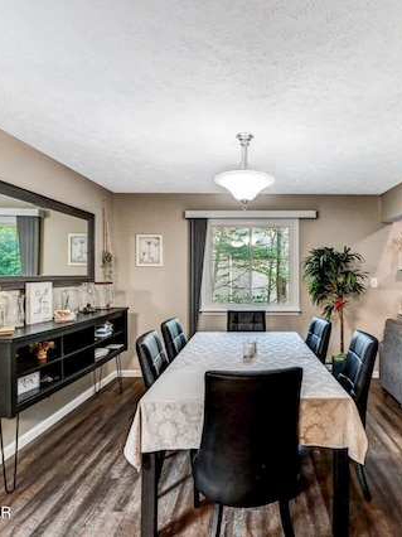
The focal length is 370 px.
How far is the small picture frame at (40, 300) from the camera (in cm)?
309.8
